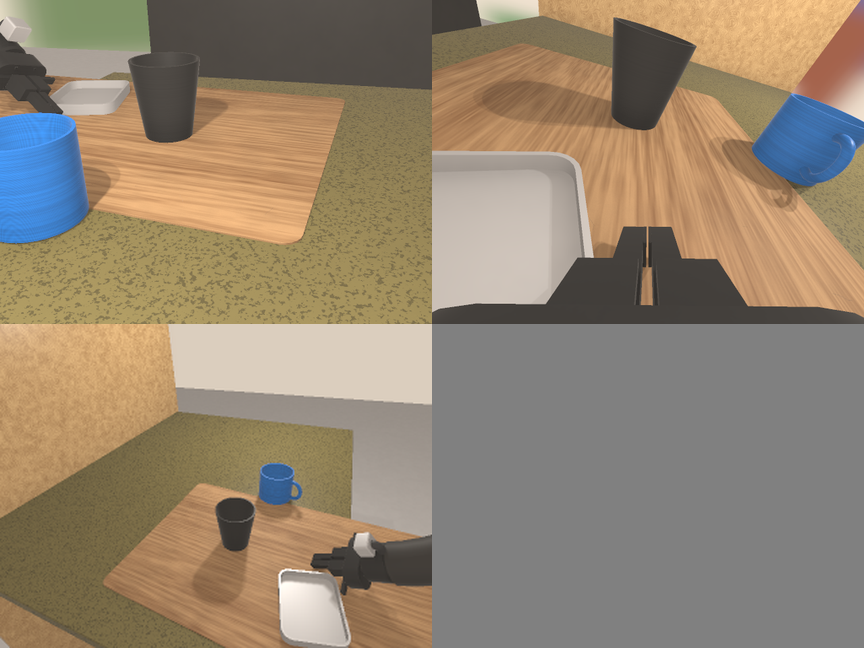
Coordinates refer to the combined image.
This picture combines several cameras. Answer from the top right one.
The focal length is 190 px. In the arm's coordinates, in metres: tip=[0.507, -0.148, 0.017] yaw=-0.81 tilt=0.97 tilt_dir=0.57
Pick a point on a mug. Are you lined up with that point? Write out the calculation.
Mug: at (809, 141)
Spot straight below the gripper: (643, 245)
Gap right in the picture ≈ 0.173 m
Gap up in the picture ≈ 0.120 m
Picture right, in the arm's axes = (cos(yaw), sin(yaw)) = (cos(-0.81), sin(-0.81)) = (0.689, -0.724)
Picture up, in the arm's axes = (-sin(yaw), cos(yaw)) = (0.724, 0.689)
Move = gap right × picture right + gap up × picture up = 0.173 × (0.689, -0.724) + 0.120 × (0.724, 0.689) = (0.206, -0.043) m
Target = tip + move = (0.507, -0.148) + (0.206, -0.043) = (0.713, -0.191) m
Length of the move = √(0.206² + (-0.043)²) = 0.210 m
Lined up (within 0.02 m)? 0.210 ≥ 0.02, so no
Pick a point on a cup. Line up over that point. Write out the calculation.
Cup: at (644, 72)
Spot straight below the gripper: (643, 245)
Gap right in the picture ≈ -0.020 m
Gap up in the picture ≈ 0.133 m
Picture right, in the arm's axes = (cos(yaw), sin(yaw)) = (cos(-0.81), sin(-0.81)) = (0.689, -0.724)
Picture up, in the arm's axes = (-sin(yaw), cos(yaw)) = (0.724, 0.689)
Move = gap right × picture right + gap up × picture up = -0.020 × (0.689, -0.724) + 0.133 × (0.724, 0.689) = (0.083, 0.106) m
Target = tip + move = (0.507, -0.148) + (0.083, 0.106) = (0.590, -0.042) m
Length of the move = √(0.083² + 0.106²) = 0.135 m
Lined up before the move (within 0.02 m)? 0.135 ≥ 0.02, so no
